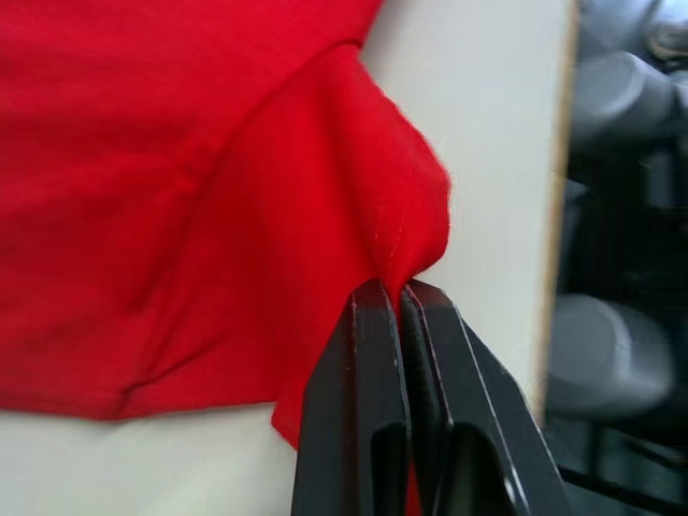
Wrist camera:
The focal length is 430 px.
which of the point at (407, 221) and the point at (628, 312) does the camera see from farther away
The point at (628, 312).
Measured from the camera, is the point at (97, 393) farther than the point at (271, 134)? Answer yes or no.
No.
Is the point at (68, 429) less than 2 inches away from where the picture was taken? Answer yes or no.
No.
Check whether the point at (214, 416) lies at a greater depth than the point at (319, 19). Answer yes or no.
No.
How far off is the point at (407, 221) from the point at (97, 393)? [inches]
3.8 inches.
